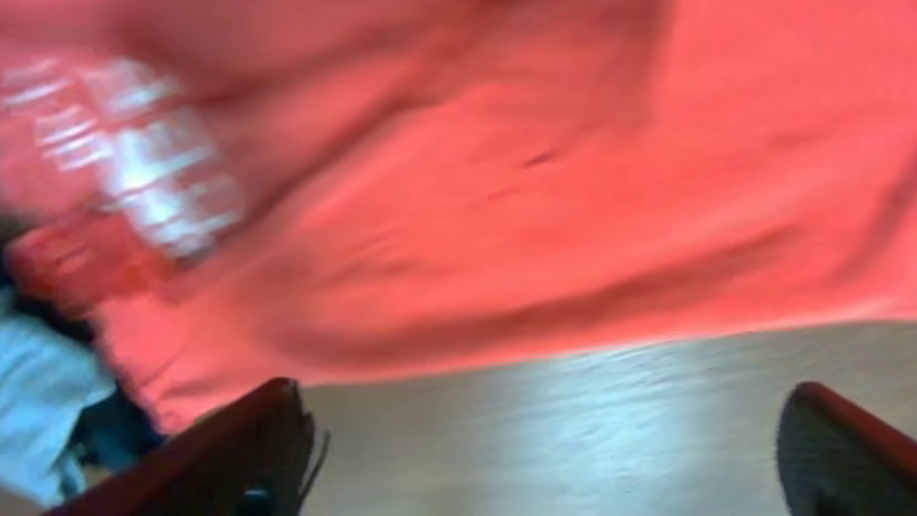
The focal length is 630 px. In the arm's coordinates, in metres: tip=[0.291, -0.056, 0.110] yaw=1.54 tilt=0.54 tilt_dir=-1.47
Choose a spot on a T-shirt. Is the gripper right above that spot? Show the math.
T-shirt: pixel (430, 104)
Where the gripper would land: (745, 143)
Error right in the picture ≈ -0.117 m
Error up in the picture ≈ -0.012 m, ignoring height (the point only appears above the landing spot because of the viewpoint)
Picture right, in the arm's axes = (cos(yaw), sin(yaw)) = (cos(1.54), sin(1.54)) = (0.031, 1.000)
Picture up, in the arm's axes = (-sin(yaw), cos(yaw)) = (-1.000, 0.031)
Move = error right × picture right + error up × picture up = -0.117 × (0.031, 1.000) + (-0.012) × (-1.000, 0.031) = (0.008, -0.117) m
Goal = tip + move = (0.291, -0.056) + (0.008, -0.117) = (0.299, -0.173) m
Distance to move = √(0.008² + (-0.117)²) = 0.117 m
Lined up (within 0.02 m)? 0.117 ≥ 0.02, so no
